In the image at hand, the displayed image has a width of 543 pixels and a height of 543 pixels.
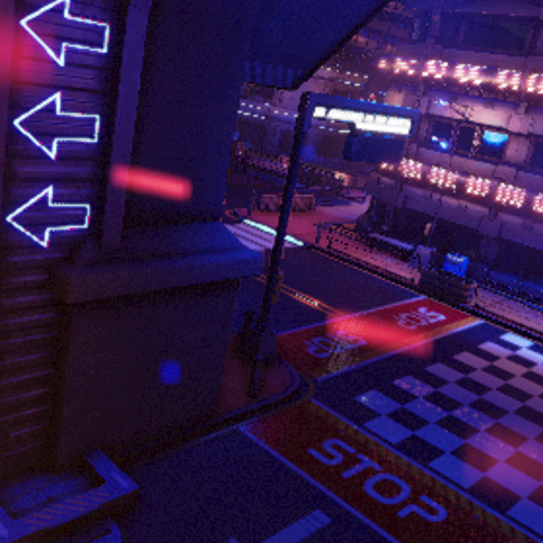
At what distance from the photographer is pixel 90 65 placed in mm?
9387

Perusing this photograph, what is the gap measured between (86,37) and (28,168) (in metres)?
2.16

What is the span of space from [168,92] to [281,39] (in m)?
5.35

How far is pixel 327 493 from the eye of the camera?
41.4ft

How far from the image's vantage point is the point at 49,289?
10.1 metres

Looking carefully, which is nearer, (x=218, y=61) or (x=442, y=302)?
(x=218, y=61)

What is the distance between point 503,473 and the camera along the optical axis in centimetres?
1456

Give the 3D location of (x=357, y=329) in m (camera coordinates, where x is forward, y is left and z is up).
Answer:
(21.31, -2.85, -1.93)

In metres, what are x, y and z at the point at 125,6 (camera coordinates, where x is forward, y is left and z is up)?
(9.27, 2.24, 4.05)

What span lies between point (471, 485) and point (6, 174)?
1132 cm

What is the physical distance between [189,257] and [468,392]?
10.5m

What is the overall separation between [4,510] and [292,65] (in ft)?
39.9

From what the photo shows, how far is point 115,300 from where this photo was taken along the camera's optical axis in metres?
10.8

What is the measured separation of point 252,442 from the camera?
1376 cm

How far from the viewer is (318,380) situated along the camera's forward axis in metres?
17.2

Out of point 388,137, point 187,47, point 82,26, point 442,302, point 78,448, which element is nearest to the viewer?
point 82,26

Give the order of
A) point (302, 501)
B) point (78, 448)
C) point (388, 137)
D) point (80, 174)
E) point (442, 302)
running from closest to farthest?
1. point (80, 174)
2. point (78, 448)
3. point (302, 501)
4. point (388, 137)
5. point (442, 302)

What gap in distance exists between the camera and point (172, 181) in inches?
449

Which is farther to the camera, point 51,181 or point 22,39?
point 51,181

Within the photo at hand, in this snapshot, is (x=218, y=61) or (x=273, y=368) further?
(x=273, y=368)

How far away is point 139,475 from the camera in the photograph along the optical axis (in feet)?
39.2

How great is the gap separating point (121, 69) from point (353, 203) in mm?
34826

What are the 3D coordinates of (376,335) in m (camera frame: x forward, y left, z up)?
(21.14, -3.48, -2.11)
